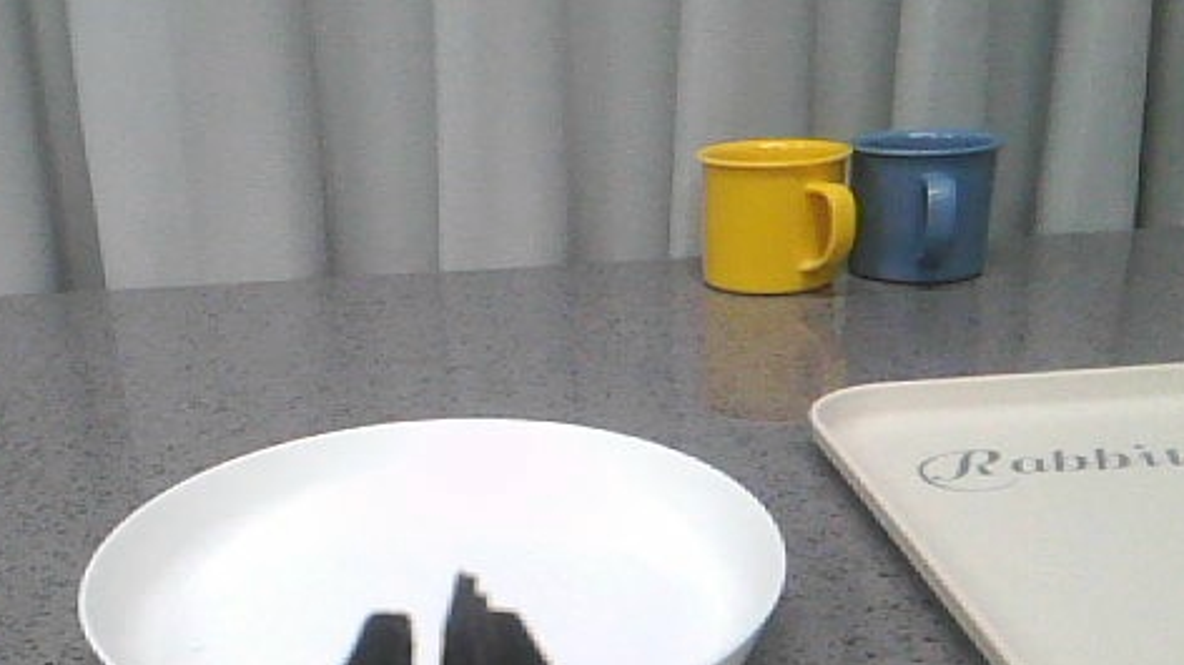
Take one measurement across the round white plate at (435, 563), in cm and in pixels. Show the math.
Real size: about 17.6 cm
Opposite edges: (79, 615), (787, 567)
Size in the image = sqrt((787 - 79)^2 + (615 - 567)^2) = 710 px
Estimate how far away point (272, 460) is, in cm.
40.2
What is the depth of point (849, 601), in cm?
33.1
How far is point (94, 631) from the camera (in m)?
0.30
